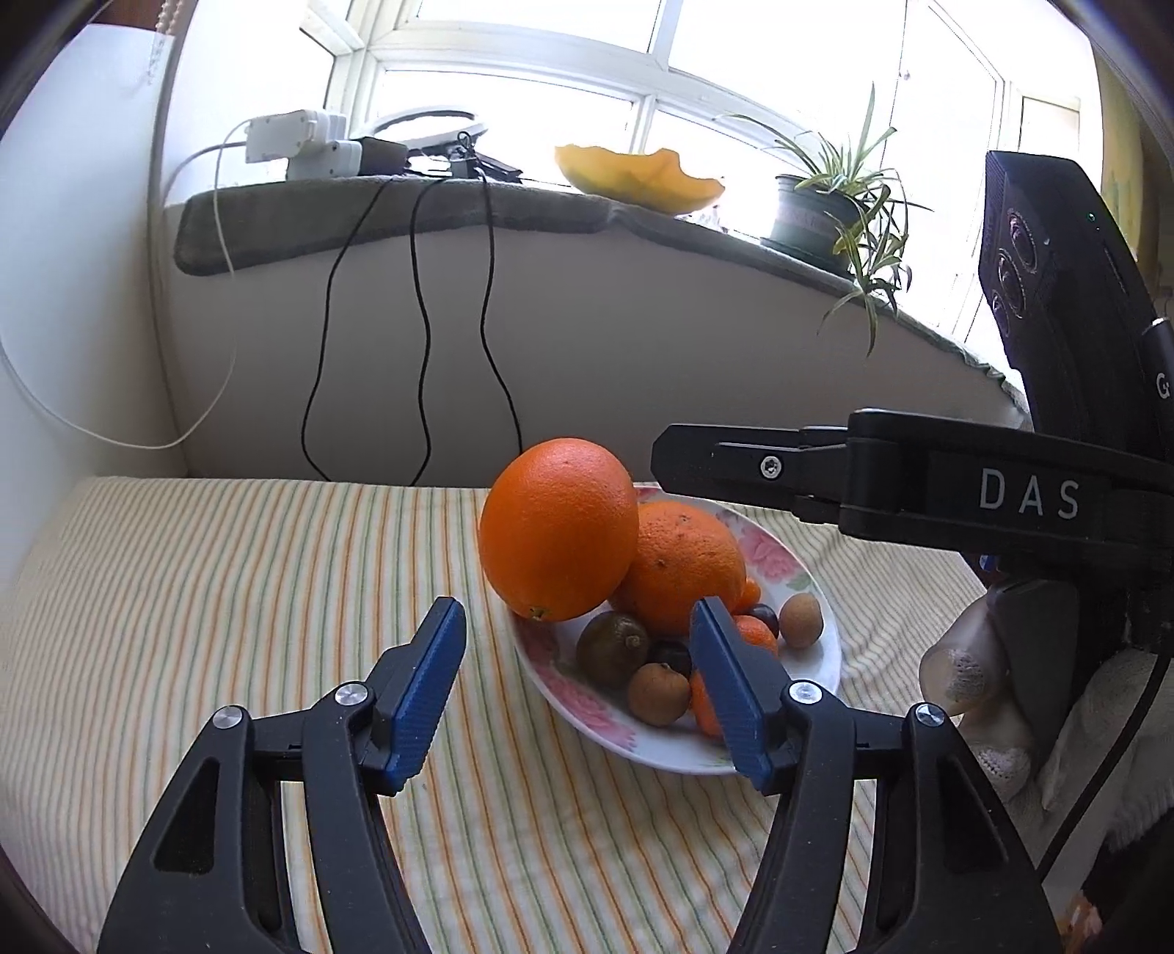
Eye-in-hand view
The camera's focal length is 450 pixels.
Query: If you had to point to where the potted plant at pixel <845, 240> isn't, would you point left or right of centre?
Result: left
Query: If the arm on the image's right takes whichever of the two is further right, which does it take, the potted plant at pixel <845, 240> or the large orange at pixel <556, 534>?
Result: the potted plant
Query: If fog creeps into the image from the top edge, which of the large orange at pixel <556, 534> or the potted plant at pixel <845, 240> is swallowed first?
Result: the potted plant
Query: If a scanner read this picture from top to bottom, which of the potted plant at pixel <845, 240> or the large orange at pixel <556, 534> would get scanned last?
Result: the large orange
